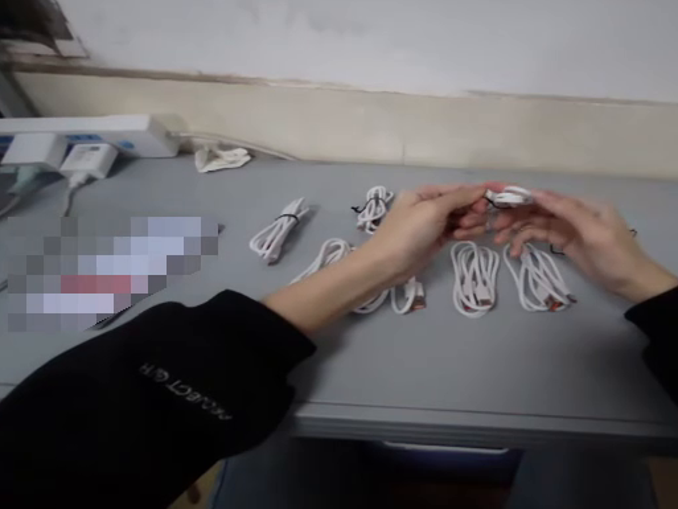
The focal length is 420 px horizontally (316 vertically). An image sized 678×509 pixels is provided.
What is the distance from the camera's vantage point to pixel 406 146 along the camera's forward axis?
51.6 cm

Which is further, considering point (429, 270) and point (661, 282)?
point (429, 270)

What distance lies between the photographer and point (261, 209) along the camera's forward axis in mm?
477

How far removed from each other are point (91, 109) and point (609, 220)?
64.0cm

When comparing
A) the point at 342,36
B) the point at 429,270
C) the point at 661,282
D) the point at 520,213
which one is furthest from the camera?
the point at 342,36

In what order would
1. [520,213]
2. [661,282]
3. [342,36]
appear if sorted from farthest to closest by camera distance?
[342,36], [520,213], [661,282]

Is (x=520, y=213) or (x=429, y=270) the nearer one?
(x=520, y=213)

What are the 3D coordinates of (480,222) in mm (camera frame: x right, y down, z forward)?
(100, -29, 282)

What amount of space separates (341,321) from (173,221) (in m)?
0.21

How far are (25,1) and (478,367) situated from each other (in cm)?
65.8

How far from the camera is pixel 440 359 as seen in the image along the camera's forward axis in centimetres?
28.6

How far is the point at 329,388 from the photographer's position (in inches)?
11.20

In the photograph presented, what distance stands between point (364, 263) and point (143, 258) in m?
0.22

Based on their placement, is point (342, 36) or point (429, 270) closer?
point (429, 270)

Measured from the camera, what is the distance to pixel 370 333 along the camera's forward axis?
0.32 metres

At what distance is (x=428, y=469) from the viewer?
0.50 meters

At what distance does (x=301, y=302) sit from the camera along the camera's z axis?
273mm

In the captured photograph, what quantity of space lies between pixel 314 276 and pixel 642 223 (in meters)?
0.35

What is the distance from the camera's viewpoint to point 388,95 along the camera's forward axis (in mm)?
473

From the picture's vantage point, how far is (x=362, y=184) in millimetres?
512

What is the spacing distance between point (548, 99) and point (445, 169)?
0.17 m

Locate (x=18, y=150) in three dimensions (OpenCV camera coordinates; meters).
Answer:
(-0.336, -0.155, 0.537)

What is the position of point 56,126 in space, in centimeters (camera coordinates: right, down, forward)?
(-31.0, -19.6, 54.3)
